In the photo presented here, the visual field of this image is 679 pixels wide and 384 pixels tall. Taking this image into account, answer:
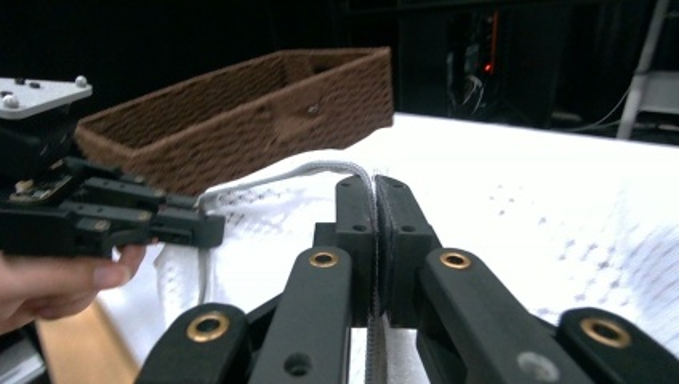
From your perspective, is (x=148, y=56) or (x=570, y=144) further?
(x=148, y=56)

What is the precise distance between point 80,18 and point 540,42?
1.634 m

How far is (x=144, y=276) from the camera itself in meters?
0.351

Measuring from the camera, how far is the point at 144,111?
1.742 ft

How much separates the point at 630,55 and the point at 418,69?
2.666ft

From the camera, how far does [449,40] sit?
1582 mm

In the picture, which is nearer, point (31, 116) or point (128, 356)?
point (31, 116)

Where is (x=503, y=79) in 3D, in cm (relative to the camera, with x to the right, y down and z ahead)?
(84.5, -57.7, 177.4)

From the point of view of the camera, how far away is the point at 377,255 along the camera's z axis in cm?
8.7

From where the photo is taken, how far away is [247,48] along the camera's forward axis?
1.242m

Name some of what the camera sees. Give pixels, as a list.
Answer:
- zipper band (321, 168)
- basket (242, 104)

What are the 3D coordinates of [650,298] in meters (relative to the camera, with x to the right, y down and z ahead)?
(0.203, 0.070, 0.225)

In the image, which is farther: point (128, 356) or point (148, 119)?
point (148, 119)

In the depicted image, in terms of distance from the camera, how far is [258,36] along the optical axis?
1.273m

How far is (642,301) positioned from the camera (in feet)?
0.740

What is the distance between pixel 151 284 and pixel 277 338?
342mm

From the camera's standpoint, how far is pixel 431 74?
5.219ft

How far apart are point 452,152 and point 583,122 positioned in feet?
5.191
